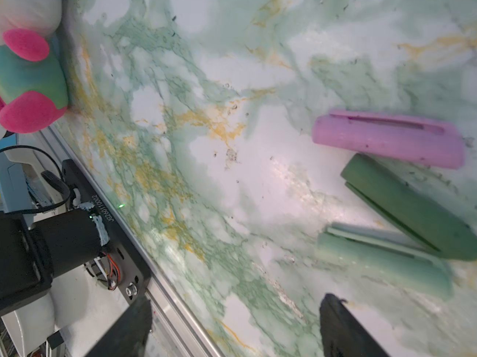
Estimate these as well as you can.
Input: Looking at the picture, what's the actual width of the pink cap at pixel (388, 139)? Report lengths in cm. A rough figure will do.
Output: 2cm
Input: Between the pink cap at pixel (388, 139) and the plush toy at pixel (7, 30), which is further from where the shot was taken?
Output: the plush toy
